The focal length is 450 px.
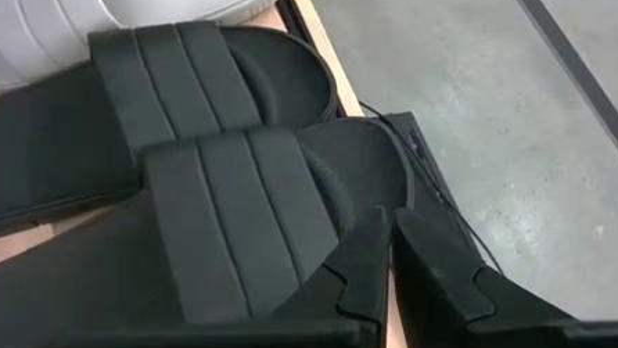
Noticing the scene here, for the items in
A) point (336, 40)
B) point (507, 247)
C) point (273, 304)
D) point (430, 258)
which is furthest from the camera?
point (336, 40)

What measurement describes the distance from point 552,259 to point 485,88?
0.598m

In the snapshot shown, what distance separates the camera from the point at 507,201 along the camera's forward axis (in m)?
1.349

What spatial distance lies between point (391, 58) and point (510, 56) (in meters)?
0.441

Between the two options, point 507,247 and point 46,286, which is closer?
point 46,286

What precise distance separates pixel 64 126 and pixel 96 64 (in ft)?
0.155

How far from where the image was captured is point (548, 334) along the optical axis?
37 millimetres

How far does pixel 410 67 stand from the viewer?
4.938 ft

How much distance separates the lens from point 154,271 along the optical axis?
9.21 inches

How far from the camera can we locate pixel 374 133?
0.892 ft

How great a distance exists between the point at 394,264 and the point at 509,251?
134.9cm

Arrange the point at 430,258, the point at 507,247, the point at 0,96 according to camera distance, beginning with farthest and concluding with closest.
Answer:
the point at 507,247 > the point at 0,96 > the point at 430,258

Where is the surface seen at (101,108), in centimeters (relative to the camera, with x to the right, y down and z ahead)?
(-12.6, -4.0, 28.9)

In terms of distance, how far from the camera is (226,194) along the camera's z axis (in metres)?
0.219

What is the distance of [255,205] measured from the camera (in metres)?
0.218

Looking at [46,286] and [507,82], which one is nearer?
[46,286]

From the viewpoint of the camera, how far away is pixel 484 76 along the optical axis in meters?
1.501

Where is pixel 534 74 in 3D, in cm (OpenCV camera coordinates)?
(79.9, -35.4, 151.2)

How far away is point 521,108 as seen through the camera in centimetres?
146.3

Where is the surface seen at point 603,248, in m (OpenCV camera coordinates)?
(0.901, 0.231, 1.303)

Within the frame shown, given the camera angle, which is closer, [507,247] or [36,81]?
[36,81]

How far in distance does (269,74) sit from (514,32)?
156.7 centimetres

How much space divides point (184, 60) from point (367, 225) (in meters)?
0.217
